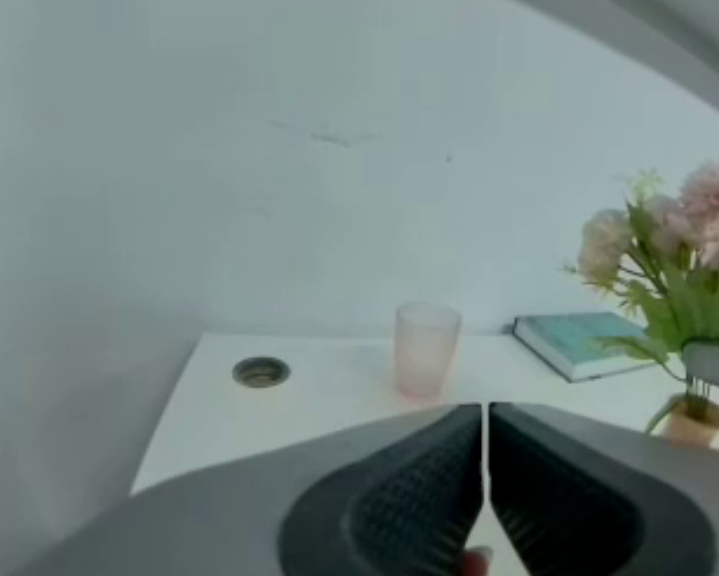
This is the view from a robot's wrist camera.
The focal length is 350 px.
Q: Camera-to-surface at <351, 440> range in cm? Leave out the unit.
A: 9.2
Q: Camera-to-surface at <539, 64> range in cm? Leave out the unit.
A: 44.7
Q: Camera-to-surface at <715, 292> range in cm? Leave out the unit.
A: 15.2
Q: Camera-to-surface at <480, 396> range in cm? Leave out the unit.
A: 42.7
